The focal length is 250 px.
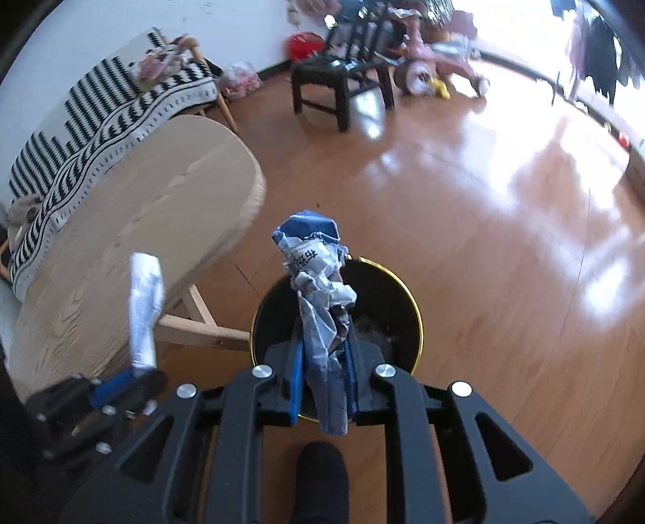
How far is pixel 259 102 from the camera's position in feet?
4.575

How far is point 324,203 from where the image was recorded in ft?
2.647

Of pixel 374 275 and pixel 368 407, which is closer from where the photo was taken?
pixel 368 407

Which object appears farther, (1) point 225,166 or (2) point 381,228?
(2) point 381,228

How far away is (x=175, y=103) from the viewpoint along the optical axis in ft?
2.646

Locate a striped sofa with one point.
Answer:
[101, 109]

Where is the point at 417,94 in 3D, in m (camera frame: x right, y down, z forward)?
(0.530, -0.966, 1.088)

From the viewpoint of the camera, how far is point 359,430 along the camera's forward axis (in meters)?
0.482

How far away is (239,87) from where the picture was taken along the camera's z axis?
143.3cm

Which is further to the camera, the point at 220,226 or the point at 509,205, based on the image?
the point at 509,205

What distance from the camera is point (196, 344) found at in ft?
1.206

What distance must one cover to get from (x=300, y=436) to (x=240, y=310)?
0.382m

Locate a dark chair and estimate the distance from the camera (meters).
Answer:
[343,73], 0.795 meters

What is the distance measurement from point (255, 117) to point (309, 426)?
152.2cm

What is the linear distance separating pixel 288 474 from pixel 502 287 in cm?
75.3

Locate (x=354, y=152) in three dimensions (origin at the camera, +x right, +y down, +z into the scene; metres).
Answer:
(0.125, -0.446, 0.912)

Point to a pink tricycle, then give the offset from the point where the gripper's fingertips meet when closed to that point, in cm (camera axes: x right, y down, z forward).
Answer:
(435, 69), offset (68.4, -123.0, 90.8)

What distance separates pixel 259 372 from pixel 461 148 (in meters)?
1.118

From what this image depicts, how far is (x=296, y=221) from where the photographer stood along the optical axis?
14.4cm

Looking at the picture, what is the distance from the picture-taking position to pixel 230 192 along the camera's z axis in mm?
228
